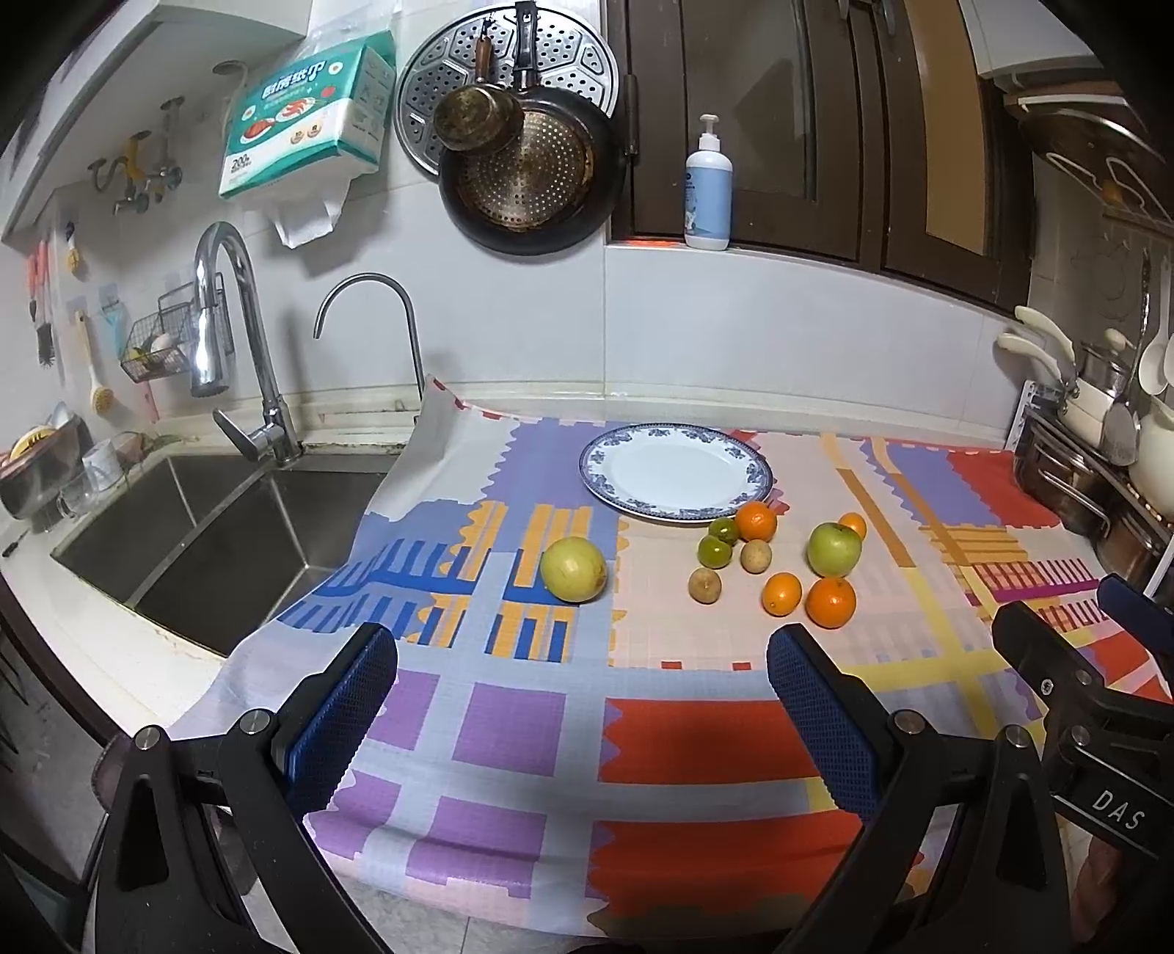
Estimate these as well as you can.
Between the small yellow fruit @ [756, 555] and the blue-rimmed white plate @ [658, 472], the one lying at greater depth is the blue-rimmed white plate.
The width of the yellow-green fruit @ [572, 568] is 4.7cm.
